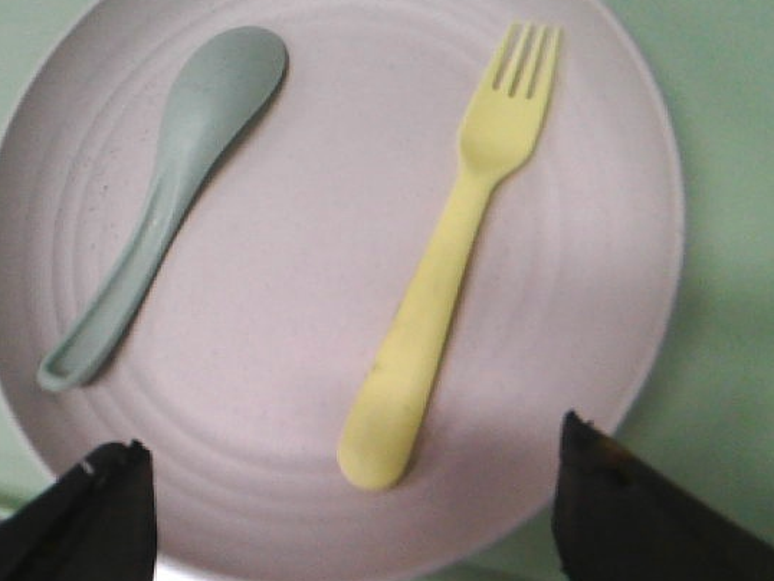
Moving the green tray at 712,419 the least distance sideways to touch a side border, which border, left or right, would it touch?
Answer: right
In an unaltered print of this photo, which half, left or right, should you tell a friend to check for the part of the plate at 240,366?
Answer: left
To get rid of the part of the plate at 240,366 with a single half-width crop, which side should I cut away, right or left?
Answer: left
